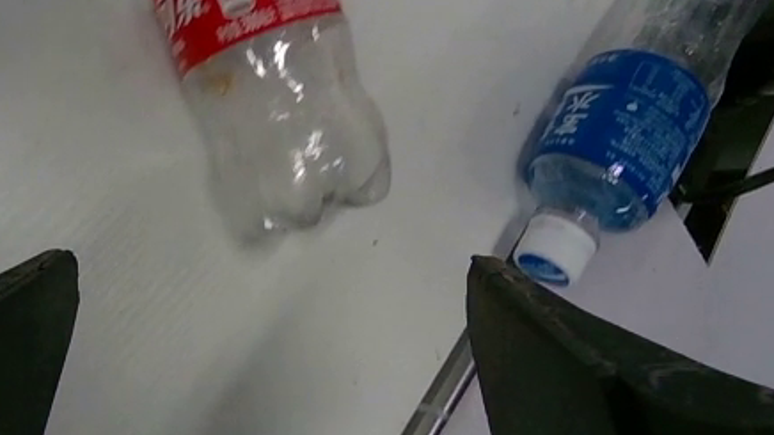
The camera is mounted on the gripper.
[request] Reading the photo row by row from the bottom, which of the blue-label bottle seen at (636, 112) or the red-label bottle seen at (254, 41) would you reach first?
(1) the red-label bottle
(2) the blue-label bottle
[reply] 2
[request] Suppose the metal table edge strip and the red-label bottle seen at (254, 41) switched positions. On which side of the metal table edge strip would the red-label bottle seen at (254, 41) then be, left or right?
(1) right
(2) left
[reply] 1
[request] If x runs from the photo's left edge rightward, is the red-label bottle seen at (254, 41)'s x minus the metal table edge strip's x negative?
(1) yes
(2) no
[reply] 1
[request] Because of the blue-label bottle seen at (636, 112), which side of the frame is the safe lane, right or left?
(1) left
(2) right
[reply] 1
[request] If the photo were mistakenly rotated 180 degrees and then flipped left-to-right, which side of centre would the blue-label bottle seen at (636, 112) be on, left or right?
(1) left
(2) right
[reply] 2
